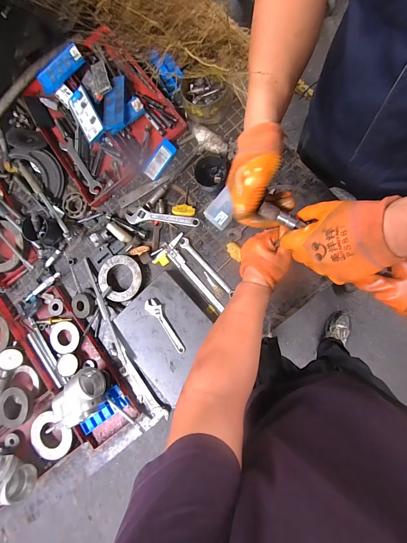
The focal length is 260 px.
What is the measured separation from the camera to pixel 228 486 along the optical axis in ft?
0.82

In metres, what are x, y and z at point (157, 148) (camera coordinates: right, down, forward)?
(-0.116, -0.309, 0.656)

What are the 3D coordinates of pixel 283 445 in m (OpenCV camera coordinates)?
(0.093, 0.201, 0.302)

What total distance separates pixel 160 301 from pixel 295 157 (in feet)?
1.58

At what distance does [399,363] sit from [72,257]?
61.94 inches

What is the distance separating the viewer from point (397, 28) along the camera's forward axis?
31.2 cm

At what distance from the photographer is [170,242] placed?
664 mm

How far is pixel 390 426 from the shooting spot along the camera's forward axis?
0.30 metres

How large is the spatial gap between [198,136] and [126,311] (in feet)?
1.54

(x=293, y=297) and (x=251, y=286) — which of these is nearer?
(x=251, y=286)

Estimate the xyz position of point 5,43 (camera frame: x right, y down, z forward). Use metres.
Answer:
(-0.597, -0.686, 0.789)

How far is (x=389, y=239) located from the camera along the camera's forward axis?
29.9 centimetres

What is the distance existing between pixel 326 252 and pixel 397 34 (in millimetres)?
275

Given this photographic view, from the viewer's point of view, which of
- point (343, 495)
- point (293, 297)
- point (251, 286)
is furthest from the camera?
point (293, 297)

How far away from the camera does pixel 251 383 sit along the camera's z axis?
39.6 cm

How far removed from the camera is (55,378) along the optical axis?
26.82 inches

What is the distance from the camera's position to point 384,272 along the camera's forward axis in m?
0.37

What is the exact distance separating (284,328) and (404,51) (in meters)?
1.24

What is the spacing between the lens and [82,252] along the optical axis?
28.27 inches

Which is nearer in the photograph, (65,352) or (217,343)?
(217,343)

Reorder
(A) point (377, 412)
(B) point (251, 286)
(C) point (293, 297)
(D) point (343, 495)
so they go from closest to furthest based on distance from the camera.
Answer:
(D) point (343, 495)
(A) point (377, 412)
(B) point (251, 286)
(C) point (293, 297)

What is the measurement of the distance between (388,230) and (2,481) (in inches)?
38.17

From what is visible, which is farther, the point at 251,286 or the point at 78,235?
the point at 78,235
